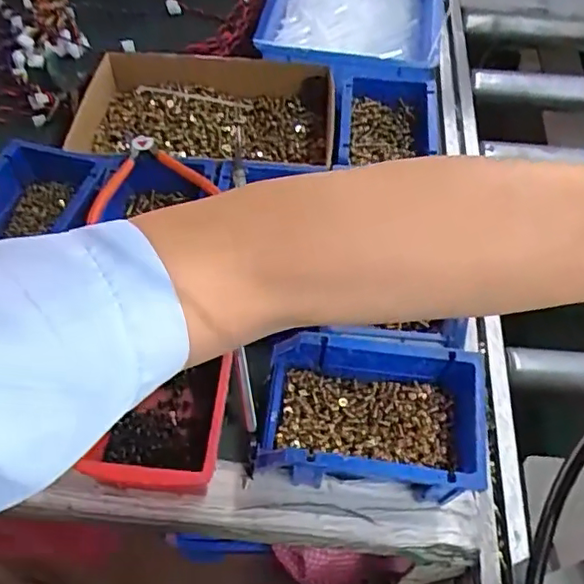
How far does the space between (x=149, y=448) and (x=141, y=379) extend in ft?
0.853

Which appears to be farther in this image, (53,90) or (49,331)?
(53,90)

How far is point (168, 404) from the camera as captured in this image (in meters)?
0.489

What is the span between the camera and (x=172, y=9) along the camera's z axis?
0.833m

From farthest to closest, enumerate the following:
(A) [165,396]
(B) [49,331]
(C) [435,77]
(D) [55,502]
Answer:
(C) [435,77], (A) [165,396], (D) [55,502], (B) [49,331]

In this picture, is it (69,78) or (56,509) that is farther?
(69,78)

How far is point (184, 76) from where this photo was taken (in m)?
0.689

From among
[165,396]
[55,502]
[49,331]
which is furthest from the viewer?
[165,396]

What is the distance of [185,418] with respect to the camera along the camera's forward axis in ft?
1.587

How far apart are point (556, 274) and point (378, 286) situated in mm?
64

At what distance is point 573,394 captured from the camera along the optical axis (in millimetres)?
572

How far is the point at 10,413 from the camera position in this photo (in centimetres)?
20.7

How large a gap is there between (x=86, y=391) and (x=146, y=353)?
2.5cm

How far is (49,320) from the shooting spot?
211 mm

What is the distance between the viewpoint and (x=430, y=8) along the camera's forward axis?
735 millimetres

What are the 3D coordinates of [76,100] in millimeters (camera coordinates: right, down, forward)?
(-248, -220, 685)

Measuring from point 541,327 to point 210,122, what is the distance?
1.347ft

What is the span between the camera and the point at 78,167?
0.562m

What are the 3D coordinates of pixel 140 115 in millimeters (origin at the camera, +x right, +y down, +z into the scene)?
(-170, -198, 668)

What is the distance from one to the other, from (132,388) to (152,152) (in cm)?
37.8

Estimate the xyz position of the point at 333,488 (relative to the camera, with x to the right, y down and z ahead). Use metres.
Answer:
(0.032, 0.153, 0.464)

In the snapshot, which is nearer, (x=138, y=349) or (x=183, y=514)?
(x=138, y=349)

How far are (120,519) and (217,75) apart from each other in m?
0.476
